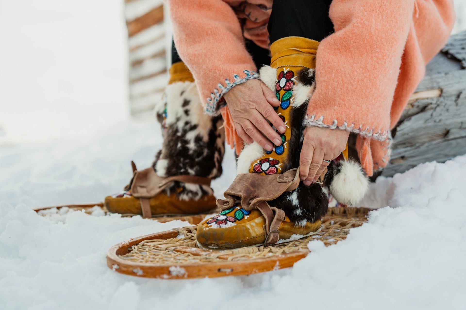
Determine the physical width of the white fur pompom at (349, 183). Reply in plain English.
Best guess: 6.6cm.
